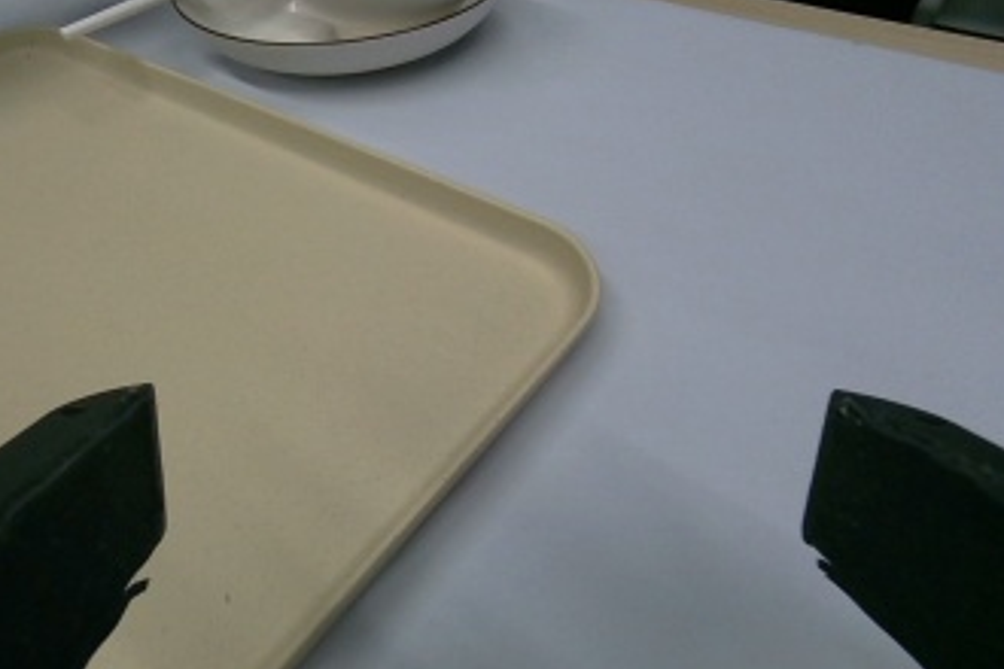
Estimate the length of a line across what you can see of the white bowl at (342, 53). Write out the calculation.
Real span ≈ 12.7 cm
Edges: (205, 35), (467, 32)
Span in the image = √((467 − 205)² + (35 − 32)²) = 262 px
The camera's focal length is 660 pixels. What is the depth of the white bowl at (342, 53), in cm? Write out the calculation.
Distance = focal length × real span / span in the image = 660 × 12.7 / 262 = 32.0 cm
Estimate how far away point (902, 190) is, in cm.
25.4
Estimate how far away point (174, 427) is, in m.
0.196
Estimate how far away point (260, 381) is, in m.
0.205
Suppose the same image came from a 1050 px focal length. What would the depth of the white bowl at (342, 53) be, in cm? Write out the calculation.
Distance = focal length × real span / span in the image = 1050 × 12.7 / 262 = 50.9 cm
